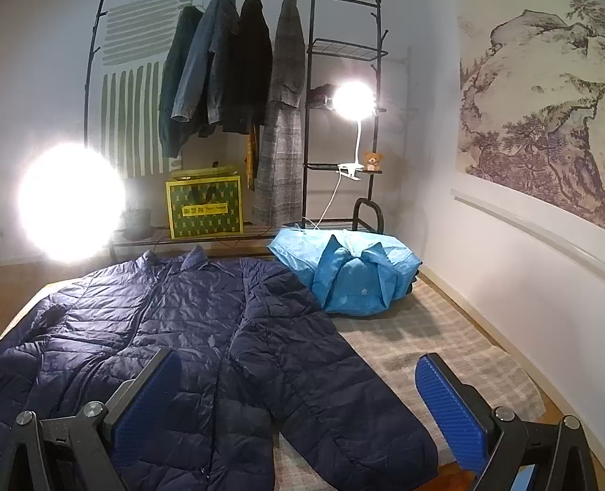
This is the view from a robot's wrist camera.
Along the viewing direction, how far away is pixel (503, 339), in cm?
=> About 92.5 centimeters
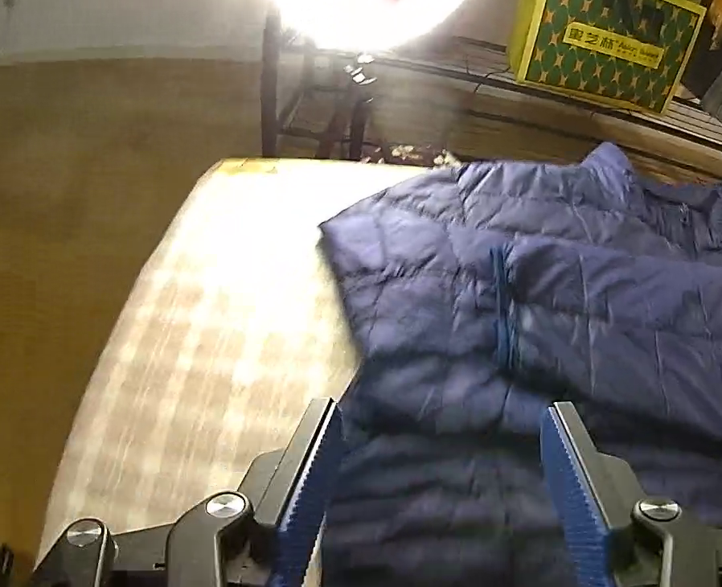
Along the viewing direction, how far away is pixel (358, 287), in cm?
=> About 34.7 centimeters
